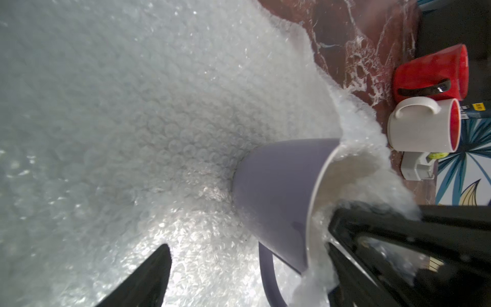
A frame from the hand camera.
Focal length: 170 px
* **TCP line-up move for the red mug at 433,77 (centimetres):** right 32.0; up 6.4
* **the white mug at 423,126 lateral side vs the fingertips:** right
